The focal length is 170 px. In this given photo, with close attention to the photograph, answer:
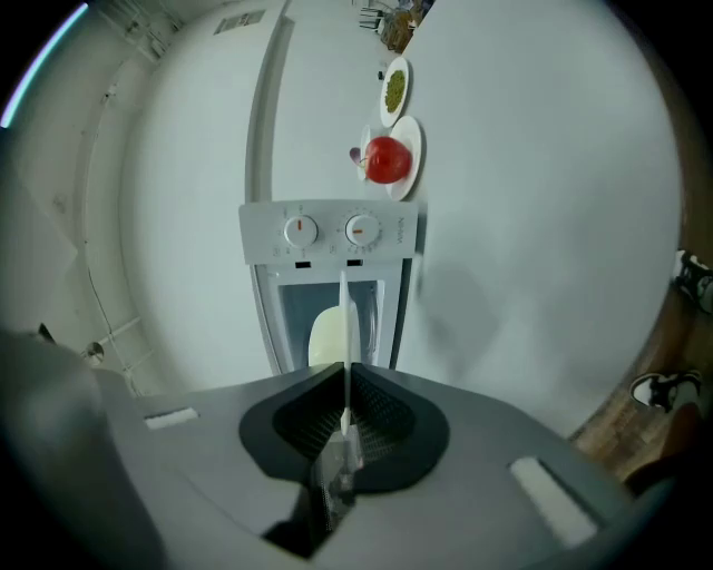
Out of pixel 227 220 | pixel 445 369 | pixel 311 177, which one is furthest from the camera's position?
pixel 311 177

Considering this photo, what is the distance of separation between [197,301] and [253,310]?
0.533 meters

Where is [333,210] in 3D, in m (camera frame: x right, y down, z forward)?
(-0.025, -0.090, 0.200)

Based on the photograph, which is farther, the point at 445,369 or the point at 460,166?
the point at 445,369

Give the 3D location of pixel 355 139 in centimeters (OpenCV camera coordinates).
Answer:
(1.6, -115.2, 111.2)

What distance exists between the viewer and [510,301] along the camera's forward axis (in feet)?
0.351

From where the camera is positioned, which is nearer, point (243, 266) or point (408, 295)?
point (408, 295)

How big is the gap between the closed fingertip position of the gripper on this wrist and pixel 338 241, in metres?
0.154

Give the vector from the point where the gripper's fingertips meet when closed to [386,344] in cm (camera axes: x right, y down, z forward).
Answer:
(7.4, 7.6, 22.9)

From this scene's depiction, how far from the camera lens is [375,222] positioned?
0.654 ft

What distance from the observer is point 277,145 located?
1.036 meters

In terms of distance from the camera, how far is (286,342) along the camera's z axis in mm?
293

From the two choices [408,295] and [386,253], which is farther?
[408,295]

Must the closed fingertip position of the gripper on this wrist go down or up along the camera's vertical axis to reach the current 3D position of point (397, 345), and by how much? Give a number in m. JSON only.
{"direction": "down", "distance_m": 0.091}

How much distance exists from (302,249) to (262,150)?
1.449 m

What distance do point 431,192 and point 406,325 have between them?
0.787 ft

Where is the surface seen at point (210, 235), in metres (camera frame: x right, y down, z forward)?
(-1.080, -0.357, 1.012)

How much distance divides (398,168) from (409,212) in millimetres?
86

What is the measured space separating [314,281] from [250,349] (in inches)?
58.50

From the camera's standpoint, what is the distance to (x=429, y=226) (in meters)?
0.222

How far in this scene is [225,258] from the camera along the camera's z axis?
1.081m

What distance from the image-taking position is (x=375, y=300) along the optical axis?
345 mm

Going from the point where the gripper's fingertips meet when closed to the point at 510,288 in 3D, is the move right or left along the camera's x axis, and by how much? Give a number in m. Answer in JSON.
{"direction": "right", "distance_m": 0.134}

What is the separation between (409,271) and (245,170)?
1.323 metres

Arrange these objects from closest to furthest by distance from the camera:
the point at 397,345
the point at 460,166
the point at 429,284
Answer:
the point at 460,166, the point at 429,284, the point at 397,345

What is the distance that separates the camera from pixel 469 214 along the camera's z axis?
0.477ft

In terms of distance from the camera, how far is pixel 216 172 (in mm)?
890
